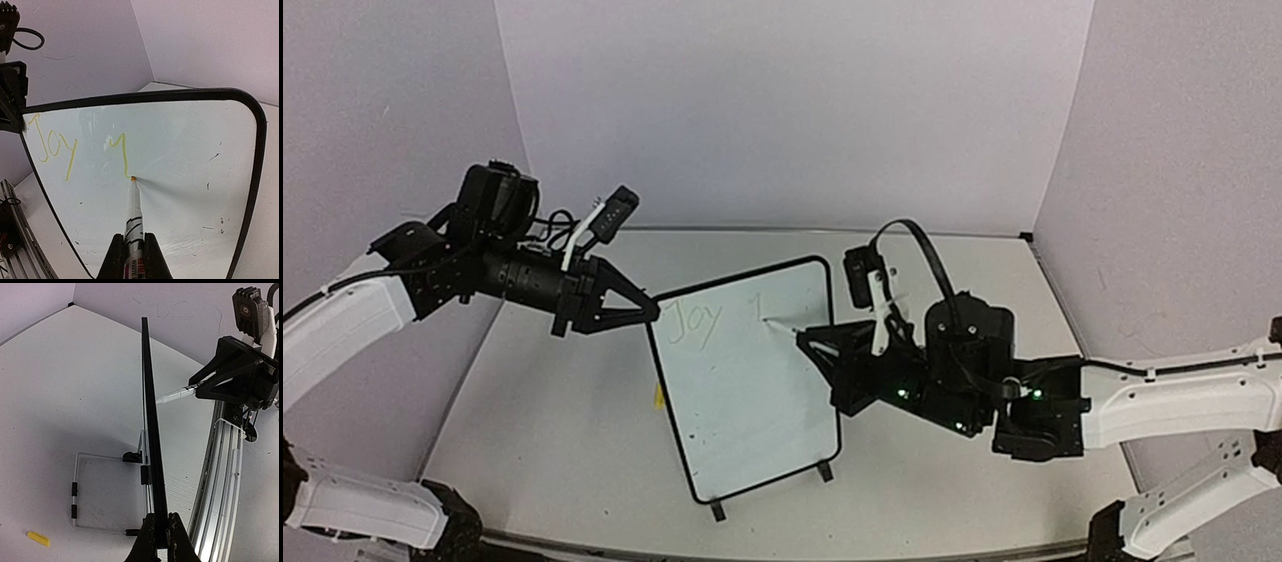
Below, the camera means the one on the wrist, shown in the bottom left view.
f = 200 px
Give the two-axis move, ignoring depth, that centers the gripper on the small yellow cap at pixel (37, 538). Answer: left: 0.221 m, then down: 0.209 m
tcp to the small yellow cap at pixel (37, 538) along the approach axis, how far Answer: 0.075 m
